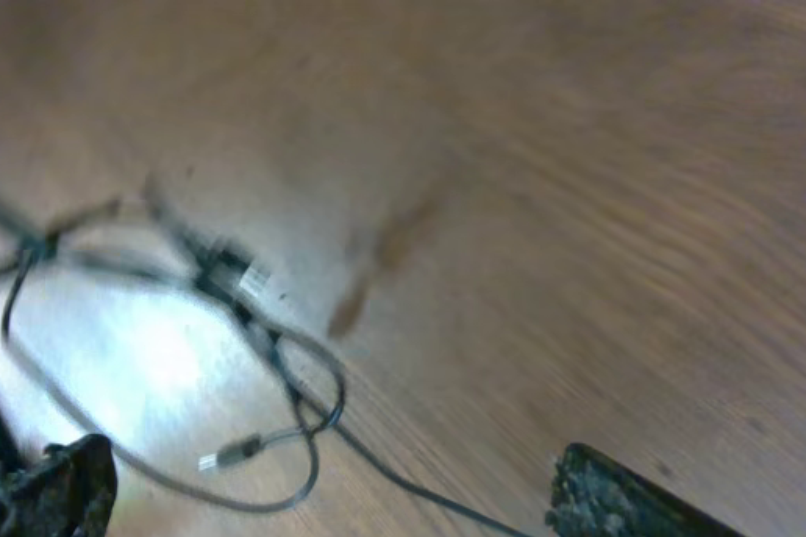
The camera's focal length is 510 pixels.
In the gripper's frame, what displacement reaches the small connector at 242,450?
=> left: 6.8 cm, then down: 17.7 cm, then forward: 19.2 cm
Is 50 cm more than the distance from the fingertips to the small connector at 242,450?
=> yes
